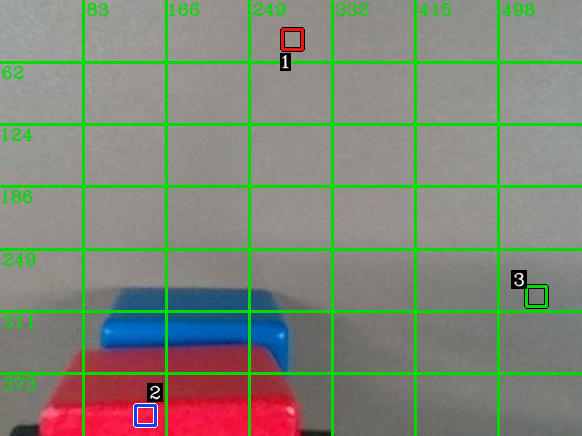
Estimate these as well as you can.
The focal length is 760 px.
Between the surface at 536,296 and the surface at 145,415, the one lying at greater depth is the surface at 536,296.
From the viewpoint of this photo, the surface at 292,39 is 24.2cm away.
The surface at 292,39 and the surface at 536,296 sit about 11.7cm from each other.
